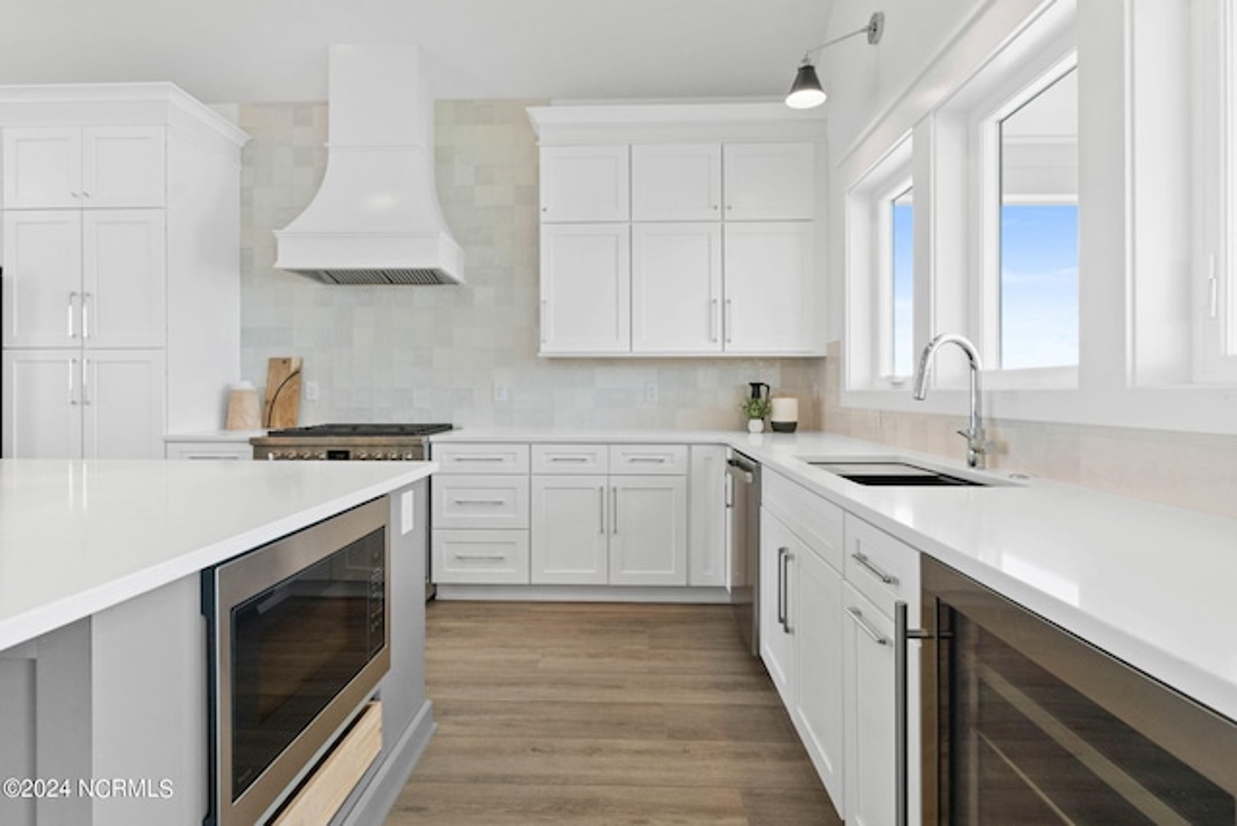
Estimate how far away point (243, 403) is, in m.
4.074
